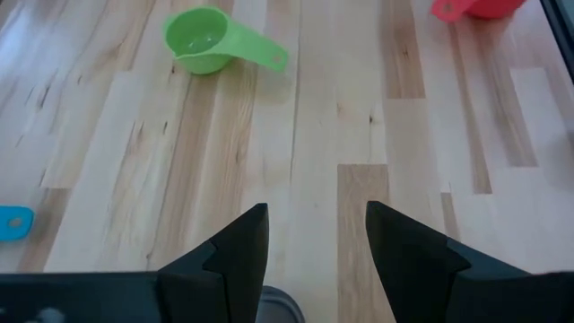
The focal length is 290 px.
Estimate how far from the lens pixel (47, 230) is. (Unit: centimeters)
27.6 cm.
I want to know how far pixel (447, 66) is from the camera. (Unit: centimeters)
30.8 cm.
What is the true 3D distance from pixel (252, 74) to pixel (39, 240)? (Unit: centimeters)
26.6 cm.
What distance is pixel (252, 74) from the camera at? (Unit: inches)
12.9 in.
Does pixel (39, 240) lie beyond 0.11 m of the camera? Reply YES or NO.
YES.
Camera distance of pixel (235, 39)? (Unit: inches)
11.6 in.
